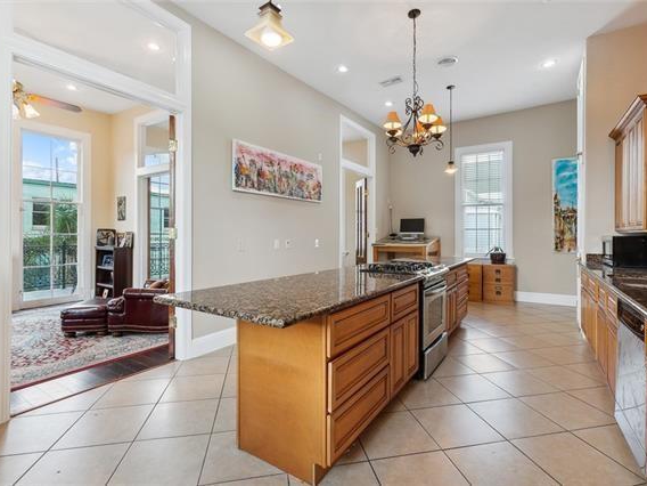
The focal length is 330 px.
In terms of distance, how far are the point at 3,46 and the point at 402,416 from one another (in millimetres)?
3533

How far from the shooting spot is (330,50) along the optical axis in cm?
396

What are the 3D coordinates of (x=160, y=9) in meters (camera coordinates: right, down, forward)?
(-1.47, -2.11, 3.02)

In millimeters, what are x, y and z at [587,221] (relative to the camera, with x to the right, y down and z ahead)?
(2974, -237, 3626)

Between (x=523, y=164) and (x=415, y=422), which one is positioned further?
(x=523, y=164)

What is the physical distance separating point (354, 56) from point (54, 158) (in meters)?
5.53

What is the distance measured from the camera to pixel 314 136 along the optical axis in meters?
5.02

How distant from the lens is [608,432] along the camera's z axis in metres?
1.95

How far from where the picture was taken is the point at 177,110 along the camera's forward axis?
10.5 ft

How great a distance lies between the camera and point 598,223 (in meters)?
3.57

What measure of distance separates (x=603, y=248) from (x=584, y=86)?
6.05ft

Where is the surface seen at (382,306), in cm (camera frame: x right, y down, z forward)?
(36, 39, 202)

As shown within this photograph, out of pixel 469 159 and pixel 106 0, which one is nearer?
pixel 106 0

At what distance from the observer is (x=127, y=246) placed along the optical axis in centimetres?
589

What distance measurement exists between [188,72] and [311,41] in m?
1.44

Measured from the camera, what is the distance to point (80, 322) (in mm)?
3940

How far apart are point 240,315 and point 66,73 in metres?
2.48

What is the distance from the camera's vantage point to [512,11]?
3.19 meters

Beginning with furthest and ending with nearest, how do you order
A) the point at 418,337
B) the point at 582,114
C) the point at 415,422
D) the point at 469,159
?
the point at 469,159
the point at 582,114
the point at 418,337
the point at 415,422

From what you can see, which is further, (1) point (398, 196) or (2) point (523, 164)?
(1) point (398, 196)

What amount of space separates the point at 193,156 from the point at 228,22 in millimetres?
1435

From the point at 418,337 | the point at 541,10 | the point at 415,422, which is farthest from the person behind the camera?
the point at 541,10

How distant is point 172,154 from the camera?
130 inches
